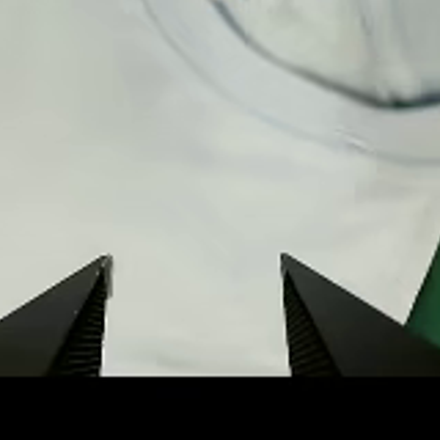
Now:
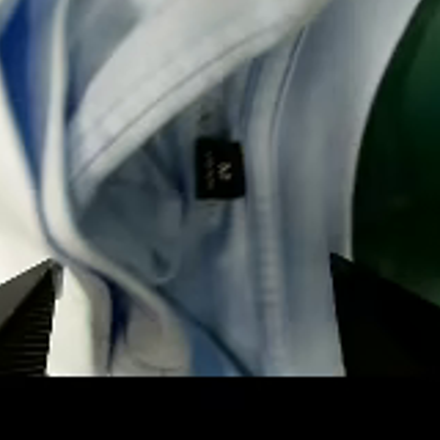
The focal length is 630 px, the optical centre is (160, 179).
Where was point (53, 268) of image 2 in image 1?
on the gripper
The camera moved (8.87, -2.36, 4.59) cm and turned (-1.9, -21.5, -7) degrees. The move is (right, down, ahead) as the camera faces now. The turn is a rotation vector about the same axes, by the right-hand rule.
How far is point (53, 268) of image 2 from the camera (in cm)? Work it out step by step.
Same point in image 1: it moves with the camera, so can't triangulate
Estimated depth ~ 16.1 cm
